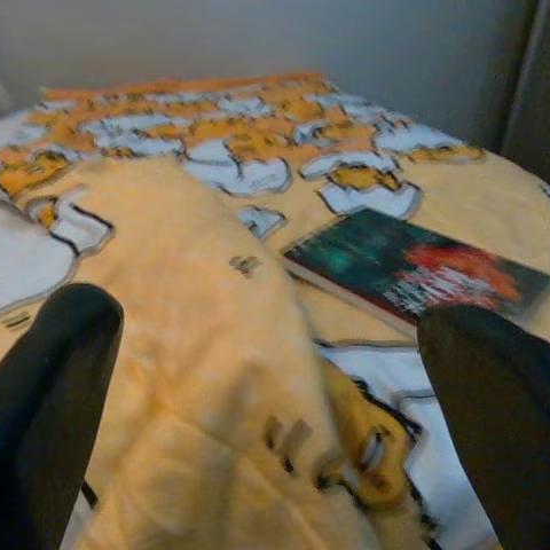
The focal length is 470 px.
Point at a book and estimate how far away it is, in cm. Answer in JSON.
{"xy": [393, 268], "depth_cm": 42.4}
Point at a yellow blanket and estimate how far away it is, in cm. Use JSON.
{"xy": [235, 440], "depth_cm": 27.7}
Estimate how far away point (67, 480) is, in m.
0.077
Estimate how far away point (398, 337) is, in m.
0.367
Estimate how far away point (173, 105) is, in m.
1.099
